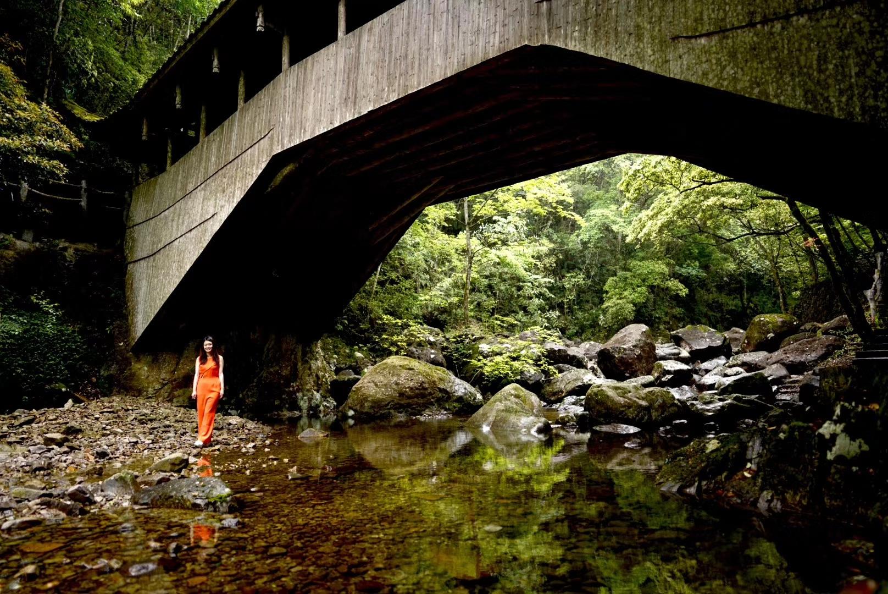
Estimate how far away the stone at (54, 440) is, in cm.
564.1
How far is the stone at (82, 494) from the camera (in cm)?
357.2
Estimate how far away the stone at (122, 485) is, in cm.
387.9
